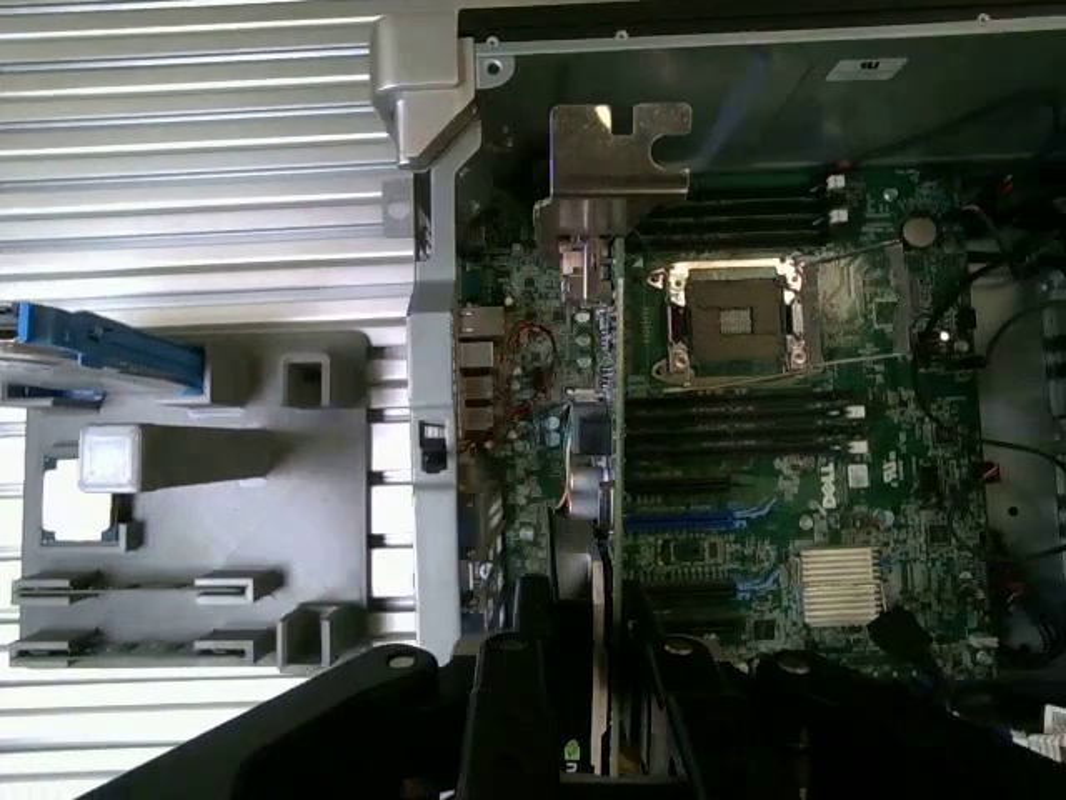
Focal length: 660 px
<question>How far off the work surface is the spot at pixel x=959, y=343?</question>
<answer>around 17 mm</answer>
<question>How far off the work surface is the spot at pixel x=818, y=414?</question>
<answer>around 20 mm</answer>
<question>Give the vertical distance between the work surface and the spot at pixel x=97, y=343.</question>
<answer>around 129 mm</answer>
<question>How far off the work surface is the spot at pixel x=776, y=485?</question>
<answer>around 15 mm</answer>
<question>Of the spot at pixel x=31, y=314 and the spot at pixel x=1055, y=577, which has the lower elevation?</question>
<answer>the spot at pixel x=1055, y=577</answer>
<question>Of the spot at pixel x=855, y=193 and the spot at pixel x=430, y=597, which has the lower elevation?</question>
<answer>the spot at pixel x=855, y=193</answer>
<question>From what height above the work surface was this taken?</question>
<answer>around 407 mm</answer>
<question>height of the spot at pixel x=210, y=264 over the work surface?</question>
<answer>around 0 mm</answer>
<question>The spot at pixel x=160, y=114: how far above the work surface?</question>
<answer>around 0 mm</answer>
